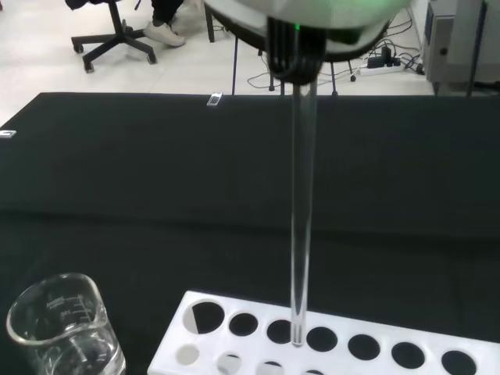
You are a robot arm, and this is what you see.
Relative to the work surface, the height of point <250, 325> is 0.083 meters.
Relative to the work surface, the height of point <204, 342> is 0.088 meters.
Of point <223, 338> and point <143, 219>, point <143, 219> is lower.
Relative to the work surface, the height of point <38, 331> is 0.068 meters.
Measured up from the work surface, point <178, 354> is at 0.087 meters.
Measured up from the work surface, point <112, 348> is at 0.039 meters.
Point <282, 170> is 0.000 meters above the work surface.
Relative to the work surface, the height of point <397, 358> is 0.080 meters.
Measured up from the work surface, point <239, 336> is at 0.088 meters.
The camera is 0.378 meters above the work surface.
